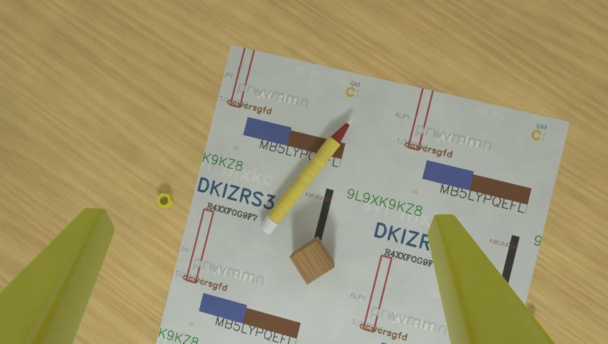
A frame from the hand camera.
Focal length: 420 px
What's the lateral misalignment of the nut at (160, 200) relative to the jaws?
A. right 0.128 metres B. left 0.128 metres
B
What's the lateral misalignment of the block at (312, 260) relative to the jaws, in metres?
right 0.016 metres
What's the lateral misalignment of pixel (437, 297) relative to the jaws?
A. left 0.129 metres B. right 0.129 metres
B
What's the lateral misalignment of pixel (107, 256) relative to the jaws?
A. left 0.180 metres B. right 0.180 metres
A
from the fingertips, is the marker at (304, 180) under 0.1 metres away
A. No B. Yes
A
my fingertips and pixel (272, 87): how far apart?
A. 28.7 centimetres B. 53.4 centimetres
A
